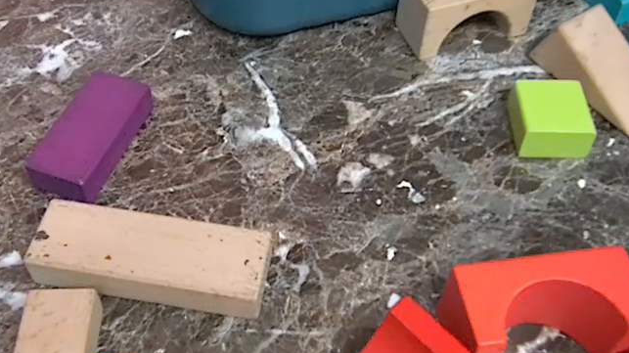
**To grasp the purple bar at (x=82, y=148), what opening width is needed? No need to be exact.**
Around 3 cm across.

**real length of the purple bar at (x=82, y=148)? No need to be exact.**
6 cm end to end.

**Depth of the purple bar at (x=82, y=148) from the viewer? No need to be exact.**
The purple bar at (x=82, y=148) sits about 28 cm away.

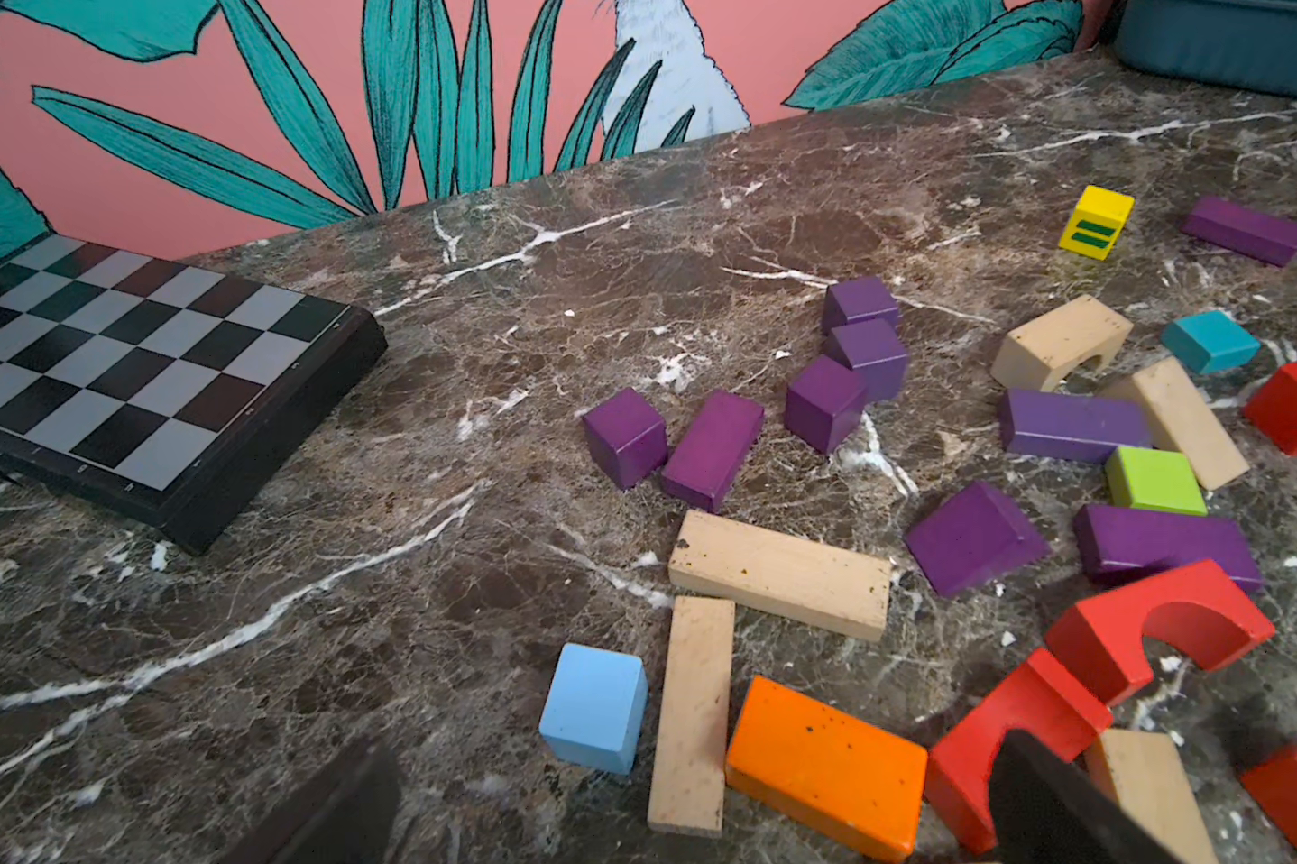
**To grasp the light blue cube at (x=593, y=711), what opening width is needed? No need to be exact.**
Around 3 cm across.

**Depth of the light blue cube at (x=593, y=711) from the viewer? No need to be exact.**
The light blue cube at (x=593, y=711) sits about 20 cm away.

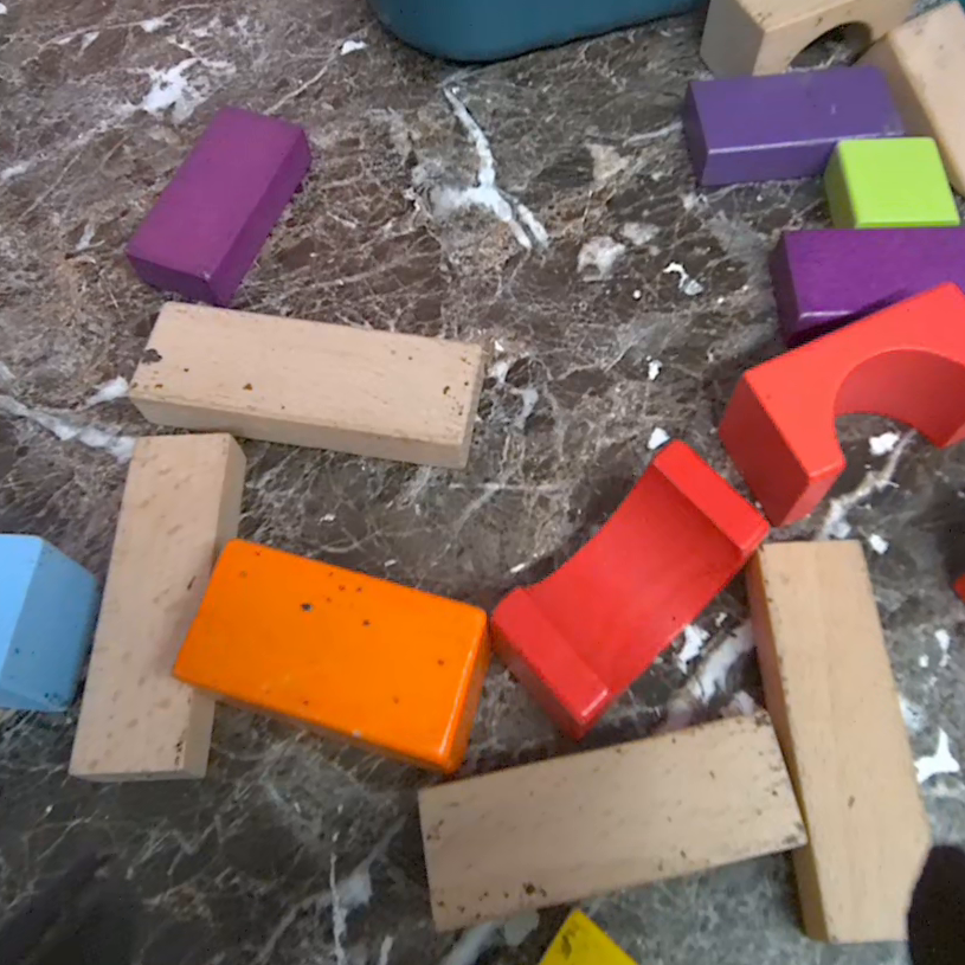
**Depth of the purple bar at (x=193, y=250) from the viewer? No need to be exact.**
The purple bar at (x=193, y=250) sits about 23 cm away.

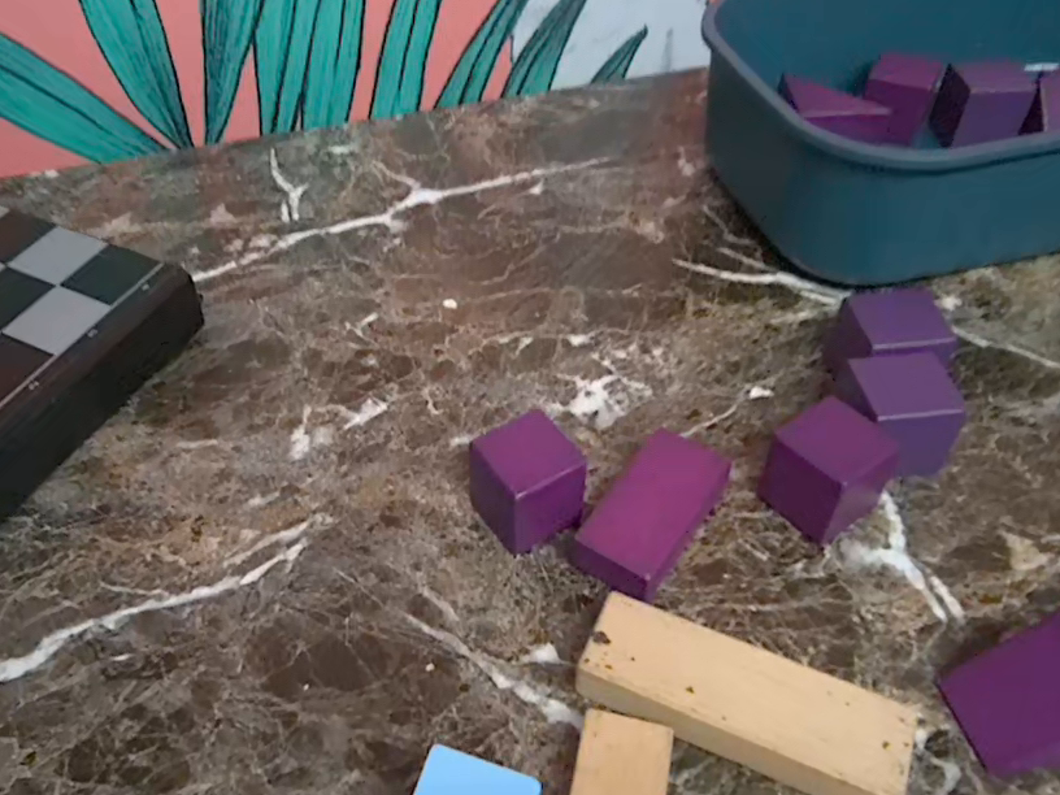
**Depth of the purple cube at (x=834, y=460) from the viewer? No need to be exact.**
The purple cube at (x=834, y=460) sits about 28 cm away.

